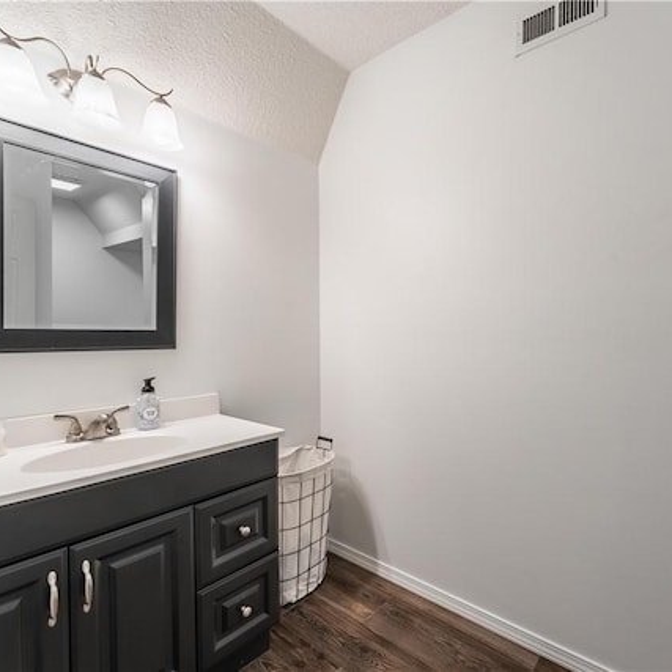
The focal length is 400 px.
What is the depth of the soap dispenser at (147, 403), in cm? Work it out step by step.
Endpoints: (145, 378), (148, 430)
Physical span ~ 20.0 cm
Span in pixels = sqrt((148 - 145)**2 + (430 - 378)**2) = 52 px
Distance = focal length * physical span / span in pixels = 400 * 20.0 / 52 = 153.8 cm
